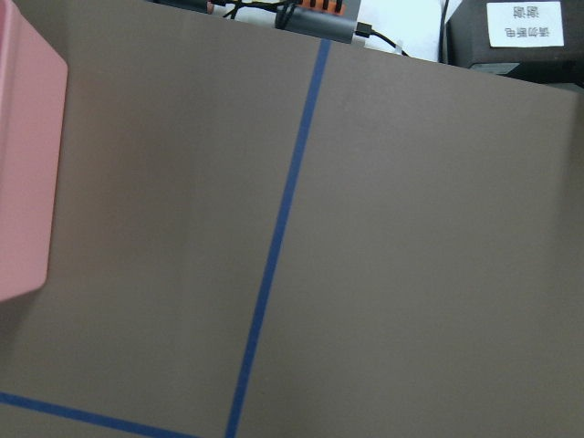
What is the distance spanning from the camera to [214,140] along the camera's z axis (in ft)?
1.33

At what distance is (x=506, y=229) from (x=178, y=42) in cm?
36.5

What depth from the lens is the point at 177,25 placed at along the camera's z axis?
41.2 centimetres

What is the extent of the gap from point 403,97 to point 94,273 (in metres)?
0.34

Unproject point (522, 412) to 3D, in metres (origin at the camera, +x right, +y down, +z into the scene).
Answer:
(0.215, 0.183, 0.394)

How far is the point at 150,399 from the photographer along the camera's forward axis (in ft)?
1.29

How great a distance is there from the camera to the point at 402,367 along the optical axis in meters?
0.40

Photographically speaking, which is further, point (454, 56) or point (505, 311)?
point (454, 56)

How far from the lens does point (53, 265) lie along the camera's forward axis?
0.40 meters

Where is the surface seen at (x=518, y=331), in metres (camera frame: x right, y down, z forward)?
(0.213, 0.108, 0.398)

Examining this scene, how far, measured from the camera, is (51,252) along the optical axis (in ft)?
1.31

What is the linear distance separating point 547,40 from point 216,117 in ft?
1.19

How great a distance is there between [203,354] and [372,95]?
11.63 inches

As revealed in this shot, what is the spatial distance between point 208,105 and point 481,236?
0.29m

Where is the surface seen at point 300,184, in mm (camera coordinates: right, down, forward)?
(7, -32, 405)

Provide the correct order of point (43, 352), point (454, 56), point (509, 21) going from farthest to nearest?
point (454, 56), point (509, 21), point (43, 352)

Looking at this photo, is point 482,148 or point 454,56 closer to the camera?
point 482,148

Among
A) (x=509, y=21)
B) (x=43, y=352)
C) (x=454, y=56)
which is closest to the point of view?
(x=43, y=352)

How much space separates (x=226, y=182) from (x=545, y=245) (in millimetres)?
310

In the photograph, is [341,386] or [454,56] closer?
[341,386]

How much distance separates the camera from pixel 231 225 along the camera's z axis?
0.40 meters

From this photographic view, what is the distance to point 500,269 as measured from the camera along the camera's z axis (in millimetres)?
401

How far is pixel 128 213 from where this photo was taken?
15.80 inches
